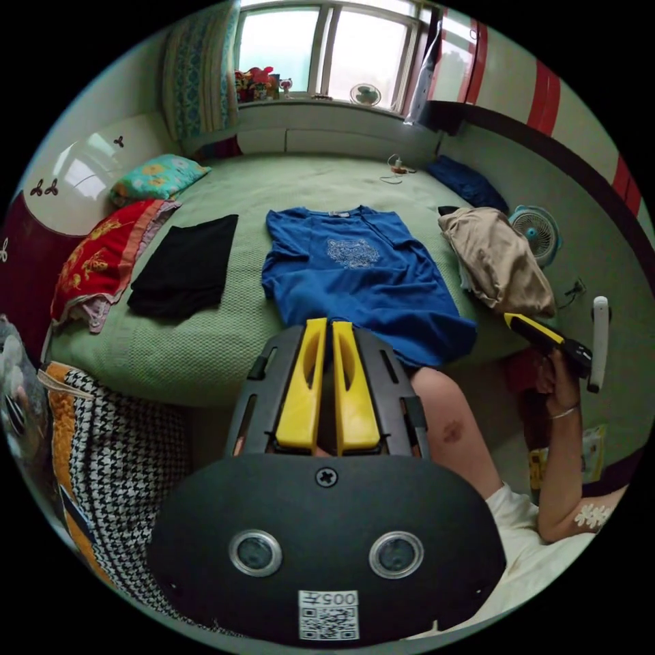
- the spot at (170,281) vs the spot at (349,179) nearer: the spot at (170,281)
- far object the spot at (361,253) vs the spot at (194,312): the spot at (361,253)
- camera distance the spot at (427,187) minus the spot at (256,215): 18.2 inches
- estimated 3D distance, the spot at (427,187) to the spot at (194,312): 61.6 inches
- sensor-to-spot at (198,238) distance: 19.1 inches
